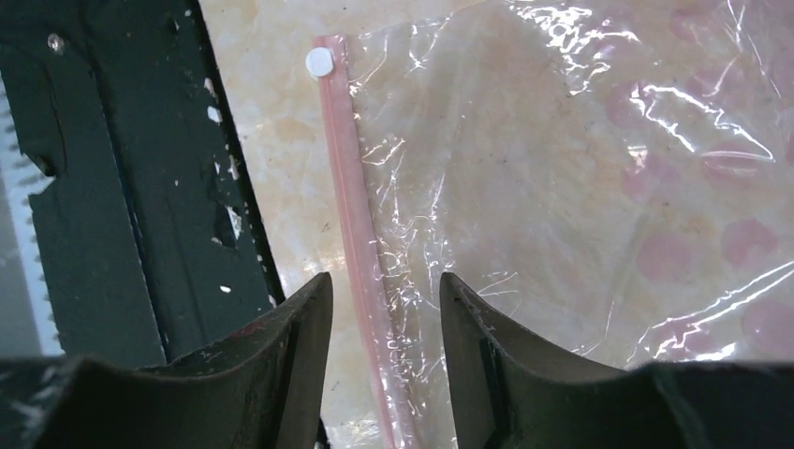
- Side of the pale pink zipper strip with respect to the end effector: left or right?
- left
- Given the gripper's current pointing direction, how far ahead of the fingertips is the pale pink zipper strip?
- about 5.1 centimetres
